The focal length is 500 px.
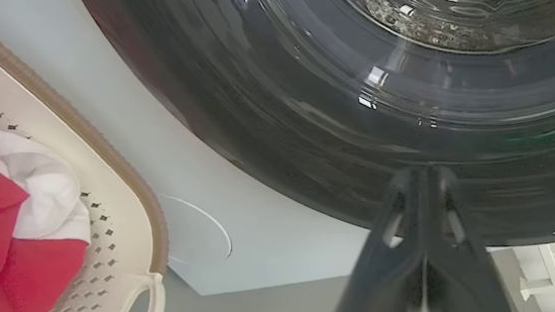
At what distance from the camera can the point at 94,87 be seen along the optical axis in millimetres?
457

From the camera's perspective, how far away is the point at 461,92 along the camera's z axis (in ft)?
1.13

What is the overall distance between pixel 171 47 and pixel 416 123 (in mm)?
177

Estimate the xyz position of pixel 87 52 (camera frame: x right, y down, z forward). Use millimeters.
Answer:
(-146, -84, 436)

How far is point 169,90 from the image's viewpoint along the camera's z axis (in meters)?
0.39

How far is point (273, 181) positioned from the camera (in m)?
0.41

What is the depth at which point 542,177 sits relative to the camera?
1.078 ft

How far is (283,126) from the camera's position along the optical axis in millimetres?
381

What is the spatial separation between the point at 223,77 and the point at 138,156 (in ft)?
0.54

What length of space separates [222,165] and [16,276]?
6.33 inches

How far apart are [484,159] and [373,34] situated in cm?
12.5

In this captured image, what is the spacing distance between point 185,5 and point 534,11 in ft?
0.77

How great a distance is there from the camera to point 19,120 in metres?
0.43

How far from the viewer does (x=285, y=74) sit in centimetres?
36.5

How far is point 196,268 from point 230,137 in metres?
0.25

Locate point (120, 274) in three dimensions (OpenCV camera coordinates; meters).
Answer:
(-0.120, 0.092, 0.454)

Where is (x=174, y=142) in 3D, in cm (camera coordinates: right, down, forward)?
(-8.7, -1.3, 47.3)

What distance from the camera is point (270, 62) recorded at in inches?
14.26
